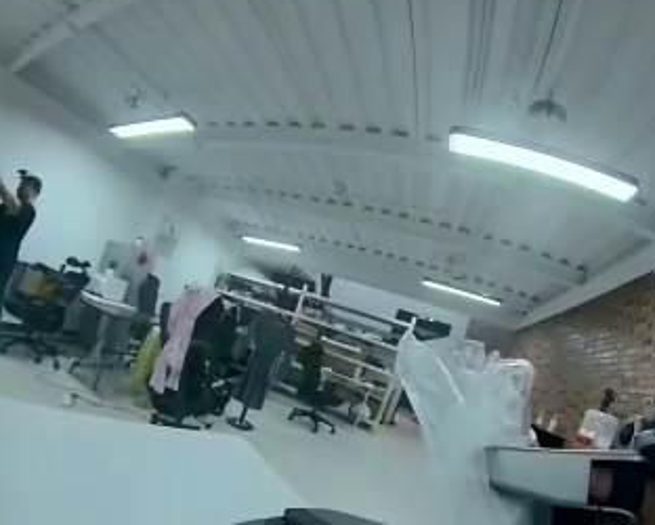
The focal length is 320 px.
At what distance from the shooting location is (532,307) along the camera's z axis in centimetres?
438.9

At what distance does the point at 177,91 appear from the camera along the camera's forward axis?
8.932ft

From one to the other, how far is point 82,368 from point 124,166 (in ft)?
8.74

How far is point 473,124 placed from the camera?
2214 millimetres

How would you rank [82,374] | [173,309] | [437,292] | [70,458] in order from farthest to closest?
[437,292], [82,374], [173,309], [70,458]

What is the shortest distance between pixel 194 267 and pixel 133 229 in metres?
1.34

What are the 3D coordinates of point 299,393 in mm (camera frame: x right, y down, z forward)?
(-330, 1650, 3759)

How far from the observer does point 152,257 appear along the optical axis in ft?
12.62

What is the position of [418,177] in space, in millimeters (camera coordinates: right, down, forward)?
(855, -808, 3060)

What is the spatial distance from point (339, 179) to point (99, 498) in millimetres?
3547

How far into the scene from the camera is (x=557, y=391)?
8.884 feet

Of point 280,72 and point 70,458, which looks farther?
point 280,72

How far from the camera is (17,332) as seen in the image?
226.9cm

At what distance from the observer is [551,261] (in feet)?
11.04

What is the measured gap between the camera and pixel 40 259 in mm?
2746

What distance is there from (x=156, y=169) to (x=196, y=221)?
3.524 ft

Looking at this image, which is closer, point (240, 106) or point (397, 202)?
point (240, 106)

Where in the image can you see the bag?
(462, 408)
